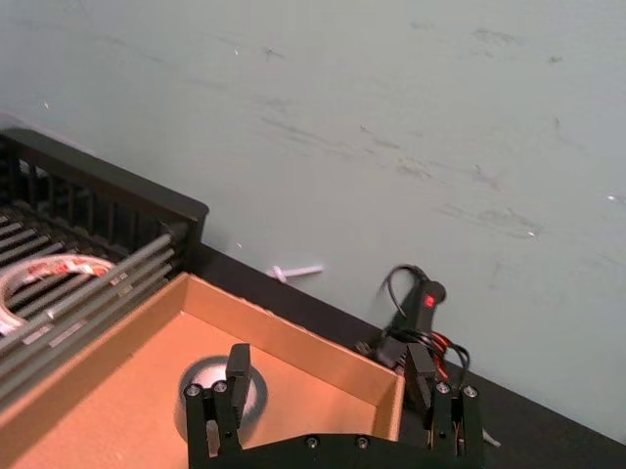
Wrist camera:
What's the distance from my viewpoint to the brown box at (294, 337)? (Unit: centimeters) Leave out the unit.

31.7

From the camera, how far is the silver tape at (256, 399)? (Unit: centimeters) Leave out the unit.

26.3

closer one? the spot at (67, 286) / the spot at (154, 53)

spot at (67, 286)

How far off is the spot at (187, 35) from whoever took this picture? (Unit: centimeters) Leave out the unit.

37.1

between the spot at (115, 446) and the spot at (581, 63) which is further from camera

spot at (581, 63)

